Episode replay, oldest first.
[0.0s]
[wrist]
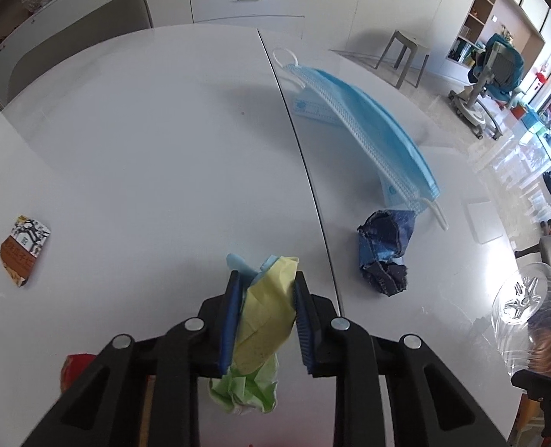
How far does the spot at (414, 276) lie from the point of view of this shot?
14.7 centimeters
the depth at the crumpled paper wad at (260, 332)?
9.4 centimeters
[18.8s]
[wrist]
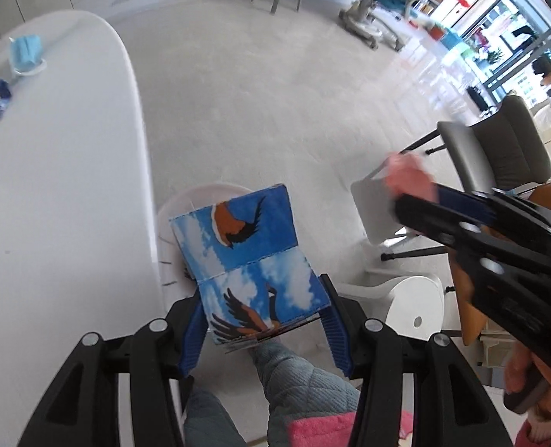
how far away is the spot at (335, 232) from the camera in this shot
102.1 centimeters
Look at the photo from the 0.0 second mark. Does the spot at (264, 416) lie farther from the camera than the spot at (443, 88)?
no
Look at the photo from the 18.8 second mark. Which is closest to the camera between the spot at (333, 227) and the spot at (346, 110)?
the spot at (333, 227)
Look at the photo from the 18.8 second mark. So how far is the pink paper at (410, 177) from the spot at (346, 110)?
129.7 centimeters
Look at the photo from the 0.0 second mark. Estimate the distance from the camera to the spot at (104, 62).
24.2 centimeters
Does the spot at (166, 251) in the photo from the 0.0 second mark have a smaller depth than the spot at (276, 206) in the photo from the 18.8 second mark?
no
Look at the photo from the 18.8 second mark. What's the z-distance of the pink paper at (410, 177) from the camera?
12.0 centimeters
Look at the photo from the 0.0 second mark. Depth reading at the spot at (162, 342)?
6.1 centimeters
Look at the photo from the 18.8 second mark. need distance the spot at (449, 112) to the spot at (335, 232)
189.5 centimeters
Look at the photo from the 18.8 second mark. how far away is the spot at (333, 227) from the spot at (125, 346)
100.6 centimeters
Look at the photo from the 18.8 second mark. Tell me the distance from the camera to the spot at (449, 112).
164.8 centimeters
